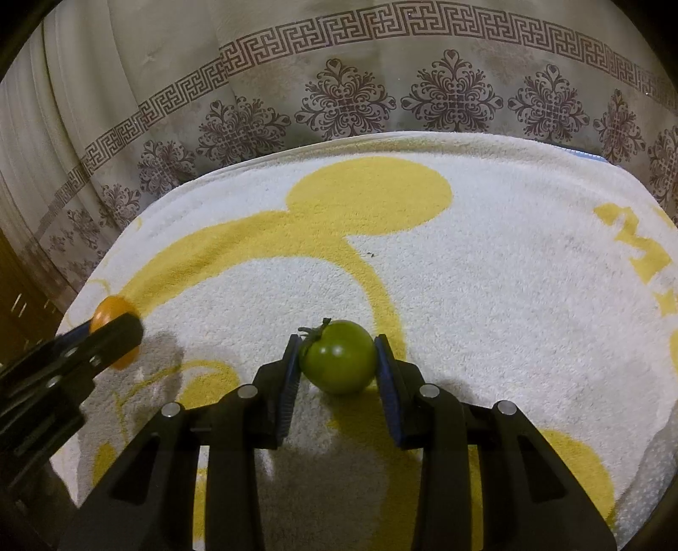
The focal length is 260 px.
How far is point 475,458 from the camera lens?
80 mm

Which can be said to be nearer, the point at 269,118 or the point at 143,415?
the point at 143,415

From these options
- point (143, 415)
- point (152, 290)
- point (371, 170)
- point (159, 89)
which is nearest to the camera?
point (143, 415)

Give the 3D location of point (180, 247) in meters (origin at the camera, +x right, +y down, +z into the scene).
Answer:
(-0.154, -0.030, 0.225)

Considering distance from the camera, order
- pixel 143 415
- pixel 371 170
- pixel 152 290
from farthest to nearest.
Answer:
pixel 371 170
pixel 152 290
pixel 143 415

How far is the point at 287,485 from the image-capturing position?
9.0 cm

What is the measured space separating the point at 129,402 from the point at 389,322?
19.2cm

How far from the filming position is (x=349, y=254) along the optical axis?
170 mm

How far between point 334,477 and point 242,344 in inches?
3.65

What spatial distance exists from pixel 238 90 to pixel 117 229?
416 millimetres

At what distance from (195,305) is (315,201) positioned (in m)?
0.135

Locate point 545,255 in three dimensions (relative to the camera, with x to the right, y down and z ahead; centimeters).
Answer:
(13.4, -1.4, 12.7)

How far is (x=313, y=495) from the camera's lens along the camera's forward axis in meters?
0.085

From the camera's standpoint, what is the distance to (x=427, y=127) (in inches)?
12.05

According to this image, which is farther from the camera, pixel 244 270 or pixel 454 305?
pixel 244 270

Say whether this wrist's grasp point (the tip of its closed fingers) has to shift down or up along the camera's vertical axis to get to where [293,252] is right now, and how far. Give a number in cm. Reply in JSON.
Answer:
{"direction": "up", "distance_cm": 5.4}

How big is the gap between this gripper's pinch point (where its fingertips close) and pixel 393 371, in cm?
4.3

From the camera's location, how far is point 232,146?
37.8cm

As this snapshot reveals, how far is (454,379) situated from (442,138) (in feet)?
0.789

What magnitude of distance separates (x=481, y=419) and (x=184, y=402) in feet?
0.517

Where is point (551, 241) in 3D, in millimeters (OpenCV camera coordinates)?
(146, -24, 130)

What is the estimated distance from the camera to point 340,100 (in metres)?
0.306

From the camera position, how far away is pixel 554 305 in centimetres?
10.7

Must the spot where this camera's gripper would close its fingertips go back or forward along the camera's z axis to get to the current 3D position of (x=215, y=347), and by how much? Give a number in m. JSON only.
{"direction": "forward", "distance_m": 0.020}

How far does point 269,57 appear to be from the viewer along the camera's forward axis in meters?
0.243

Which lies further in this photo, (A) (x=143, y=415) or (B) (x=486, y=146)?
(B) (x=486, y=146)

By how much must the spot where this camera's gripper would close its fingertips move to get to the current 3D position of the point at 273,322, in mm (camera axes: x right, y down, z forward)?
(-39, -10, 22)
